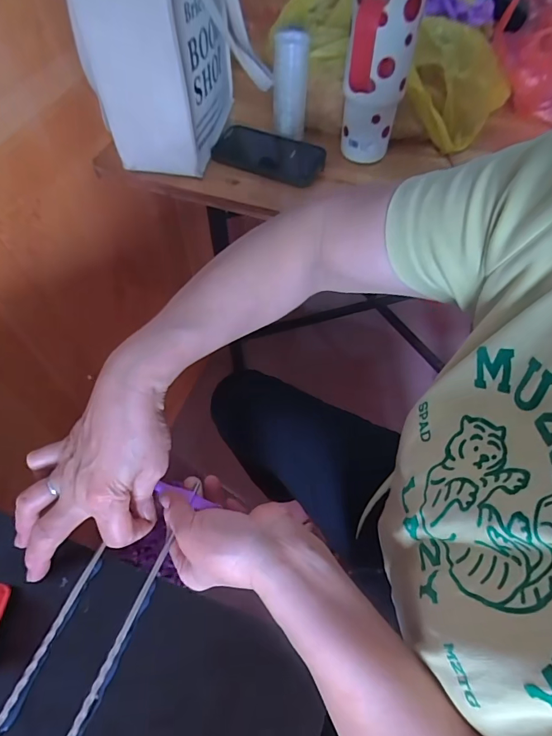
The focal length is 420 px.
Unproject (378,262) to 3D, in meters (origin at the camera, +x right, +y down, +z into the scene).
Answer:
(0.079, -0.078, 0.329)

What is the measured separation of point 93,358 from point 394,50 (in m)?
0.659

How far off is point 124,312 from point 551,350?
755 mm

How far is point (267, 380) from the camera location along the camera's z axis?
68.8 centimetres

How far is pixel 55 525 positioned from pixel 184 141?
53.9 centimetres

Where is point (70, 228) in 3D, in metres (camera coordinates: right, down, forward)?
(-0.293, -0.194, 0.630)

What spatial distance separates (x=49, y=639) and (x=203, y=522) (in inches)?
5.54

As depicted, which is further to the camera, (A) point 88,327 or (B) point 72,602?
(A) point 88,327

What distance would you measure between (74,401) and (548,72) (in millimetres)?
961

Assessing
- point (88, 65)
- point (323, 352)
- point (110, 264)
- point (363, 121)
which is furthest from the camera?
point (323, 352)

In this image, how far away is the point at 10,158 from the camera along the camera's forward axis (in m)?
0.550

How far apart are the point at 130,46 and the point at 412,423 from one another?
0.523 metres

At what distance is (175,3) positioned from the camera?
0.520 meters

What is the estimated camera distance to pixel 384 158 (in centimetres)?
67.7

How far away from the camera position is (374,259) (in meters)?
0.330

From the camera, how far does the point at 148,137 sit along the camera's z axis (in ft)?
2.010

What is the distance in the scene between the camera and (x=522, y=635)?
18.3 cm

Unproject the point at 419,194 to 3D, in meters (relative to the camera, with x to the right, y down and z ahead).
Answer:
(0.099, -0.116, 0.298)

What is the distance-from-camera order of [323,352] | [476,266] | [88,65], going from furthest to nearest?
1. [323,352]
2. [88,65]
3. [476,266]

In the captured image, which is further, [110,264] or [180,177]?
[110,264]

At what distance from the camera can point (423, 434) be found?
307 mm

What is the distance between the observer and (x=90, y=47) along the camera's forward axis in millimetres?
523

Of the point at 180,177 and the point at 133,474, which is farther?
the point at 180,177
